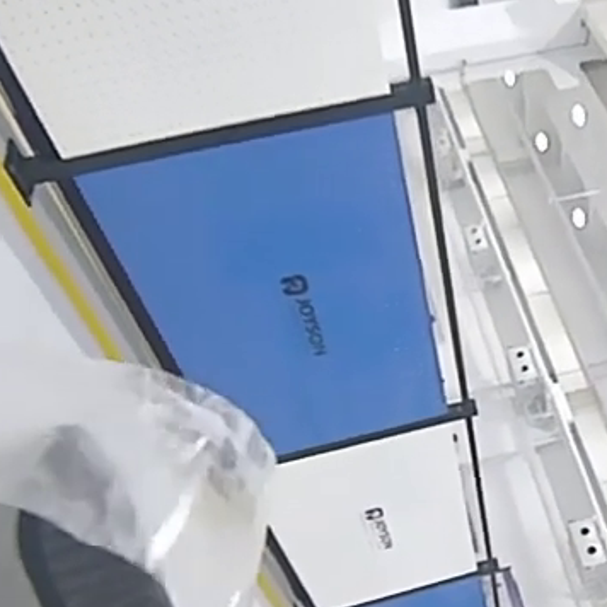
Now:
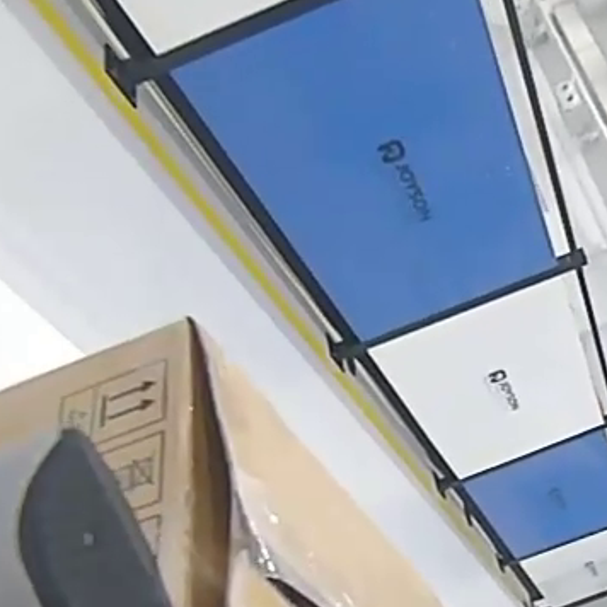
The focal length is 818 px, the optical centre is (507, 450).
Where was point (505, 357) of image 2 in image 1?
[383, 495]
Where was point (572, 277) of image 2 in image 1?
[460, 423]
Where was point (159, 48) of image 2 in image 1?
[66, 153]
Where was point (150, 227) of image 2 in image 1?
[26, 329]
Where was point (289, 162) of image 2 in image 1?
[187, 279]
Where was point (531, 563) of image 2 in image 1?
out of view
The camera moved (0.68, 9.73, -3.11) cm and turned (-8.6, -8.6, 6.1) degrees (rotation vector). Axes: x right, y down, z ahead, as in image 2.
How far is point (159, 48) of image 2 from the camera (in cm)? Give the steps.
Match in image 1: (66, 153)
Lens distortion: too large to triangulate
Depth by eye ~ 221.9 cm
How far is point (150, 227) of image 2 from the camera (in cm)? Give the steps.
Match in image 1: (26, 329)
Lens distortion: too large to triangulate
Depth by eye ~ 215.5 cm
